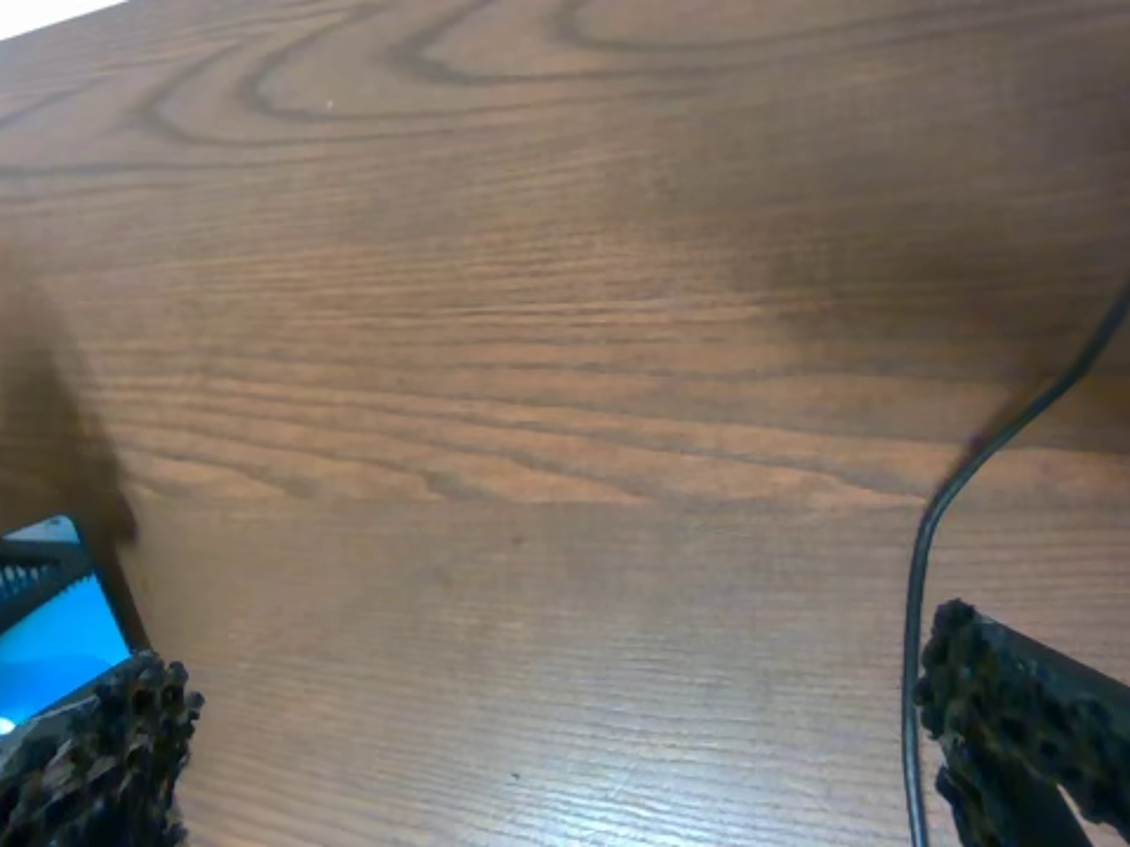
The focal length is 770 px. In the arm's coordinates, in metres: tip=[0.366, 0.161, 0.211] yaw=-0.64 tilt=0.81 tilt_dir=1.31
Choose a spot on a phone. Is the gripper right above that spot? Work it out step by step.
Phone: at (62, 648)
Going straight down, the gripper lands at: (731, 675)
Offset right in the picture ≈ -0.316 m
Offset up in the picture ≈ 0.008 m
Picture right, in the arm's axes = (cos(yaw), sin(yaw)) = (cos(-0.64), sin(-0.64)) = (0.802, -0.597)
Picture up, in the arm's axes = (-sin(yaw), cos(yaw)) = (0.597, 0.802)
Move = offset right × picture right + offset up × picture up = -0.316 × (0.802, -0.597) + 0.008 × (0.597, 0.802) = (-0.249, 0.195) m
Goal = tip + move = (0.366, 0.161) + (-0.249, 0.195) = (0.117, 0.356) m
Distance to move = √((-0.249)² + 0.195²) = 0.316 m
Lined up (within 0.02 m)? 0.316 ≥ 0.02, so no
